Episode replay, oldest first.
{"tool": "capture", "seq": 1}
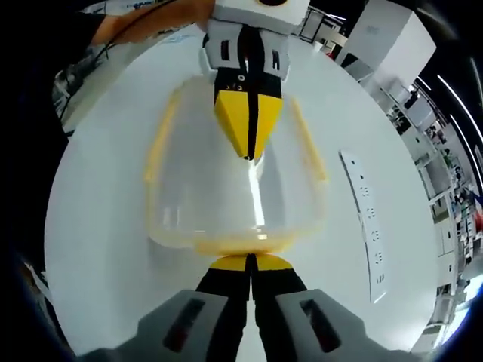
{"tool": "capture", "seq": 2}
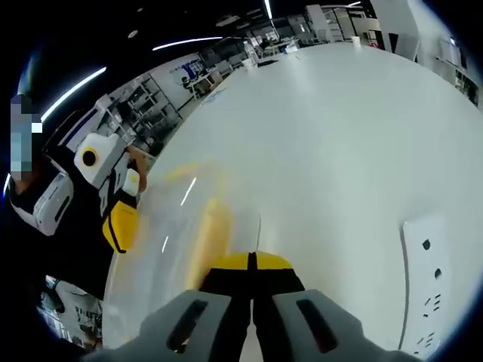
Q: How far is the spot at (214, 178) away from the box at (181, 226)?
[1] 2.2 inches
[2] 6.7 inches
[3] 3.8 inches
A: 3
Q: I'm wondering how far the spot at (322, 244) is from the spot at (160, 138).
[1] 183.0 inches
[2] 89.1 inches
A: 1
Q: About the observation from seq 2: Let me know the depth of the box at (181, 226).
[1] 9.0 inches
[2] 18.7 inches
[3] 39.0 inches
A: 1
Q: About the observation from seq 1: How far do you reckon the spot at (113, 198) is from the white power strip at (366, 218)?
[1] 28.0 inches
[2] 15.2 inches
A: 2
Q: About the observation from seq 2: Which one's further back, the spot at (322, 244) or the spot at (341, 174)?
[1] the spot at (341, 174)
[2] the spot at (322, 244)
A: 1
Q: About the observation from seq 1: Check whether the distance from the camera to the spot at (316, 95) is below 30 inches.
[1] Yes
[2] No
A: 1
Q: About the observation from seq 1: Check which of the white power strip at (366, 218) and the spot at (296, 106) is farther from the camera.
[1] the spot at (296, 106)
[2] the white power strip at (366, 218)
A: 1
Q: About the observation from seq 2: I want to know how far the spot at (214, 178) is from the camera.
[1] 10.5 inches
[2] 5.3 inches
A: 1
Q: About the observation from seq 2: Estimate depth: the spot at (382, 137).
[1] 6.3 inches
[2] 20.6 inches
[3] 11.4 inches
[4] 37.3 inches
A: 1
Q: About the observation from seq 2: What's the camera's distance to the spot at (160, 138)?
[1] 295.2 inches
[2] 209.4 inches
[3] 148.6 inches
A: 3
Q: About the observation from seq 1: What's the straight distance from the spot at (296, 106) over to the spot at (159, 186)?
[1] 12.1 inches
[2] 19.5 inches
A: 1
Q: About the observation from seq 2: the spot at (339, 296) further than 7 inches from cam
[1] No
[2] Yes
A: 1
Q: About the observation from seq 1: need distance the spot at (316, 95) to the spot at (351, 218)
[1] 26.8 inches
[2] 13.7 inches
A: 2
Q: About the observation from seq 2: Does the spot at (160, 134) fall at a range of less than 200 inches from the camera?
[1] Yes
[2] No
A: 1
